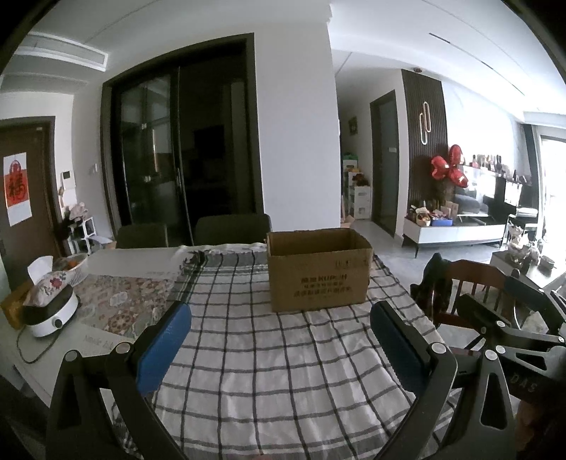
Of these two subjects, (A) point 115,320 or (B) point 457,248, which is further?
(B) point 457,248

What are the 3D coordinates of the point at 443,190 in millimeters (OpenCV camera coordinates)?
(2020, -622, 2104)

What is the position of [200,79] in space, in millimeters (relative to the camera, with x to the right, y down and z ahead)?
(-678, -1358, 1371)

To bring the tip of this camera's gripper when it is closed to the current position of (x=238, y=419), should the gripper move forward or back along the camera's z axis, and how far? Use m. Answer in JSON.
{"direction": "forward", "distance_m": 0.108}

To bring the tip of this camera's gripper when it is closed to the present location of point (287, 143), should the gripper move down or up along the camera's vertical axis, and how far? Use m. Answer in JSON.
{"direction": "up", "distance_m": 0.727}

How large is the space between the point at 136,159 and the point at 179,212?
67.6cm

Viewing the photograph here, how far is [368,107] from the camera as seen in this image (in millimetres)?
2978

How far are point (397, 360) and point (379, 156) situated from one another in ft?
12.13

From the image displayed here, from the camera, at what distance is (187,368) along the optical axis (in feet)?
1.08

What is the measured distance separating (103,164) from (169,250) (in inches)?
59.06

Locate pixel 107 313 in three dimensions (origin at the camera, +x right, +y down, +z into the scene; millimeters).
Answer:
(-504, 211, 457)

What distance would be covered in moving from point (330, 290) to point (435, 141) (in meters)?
2.70

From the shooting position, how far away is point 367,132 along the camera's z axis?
324.3cm

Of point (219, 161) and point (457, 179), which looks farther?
point (457, 179)

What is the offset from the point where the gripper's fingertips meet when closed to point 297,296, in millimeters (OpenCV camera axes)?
(37, 89, 339)

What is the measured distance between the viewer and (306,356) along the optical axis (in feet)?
1.18

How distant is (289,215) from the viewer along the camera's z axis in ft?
5.37

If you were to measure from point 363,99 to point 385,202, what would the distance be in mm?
1892

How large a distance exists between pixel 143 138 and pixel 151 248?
4.138 ft

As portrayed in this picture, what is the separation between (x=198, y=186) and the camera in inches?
67.41

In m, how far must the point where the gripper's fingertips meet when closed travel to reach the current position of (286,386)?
0.27

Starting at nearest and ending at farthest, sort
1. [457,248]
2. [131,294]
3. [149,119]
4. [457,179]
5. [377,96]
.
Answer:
[131,294] < [149,119] < [457,179] < [457,248] < [377,96]

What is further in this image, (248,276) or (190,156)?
(190,156)

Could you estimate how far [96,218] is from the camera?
1612 mm

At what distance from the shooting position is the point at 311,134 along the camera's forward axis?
1423 mm

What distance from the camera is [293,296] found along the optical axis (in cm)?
46.9

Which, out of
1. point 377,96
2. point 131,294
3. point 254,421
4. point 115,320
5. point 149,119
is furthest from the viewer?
point 377,96
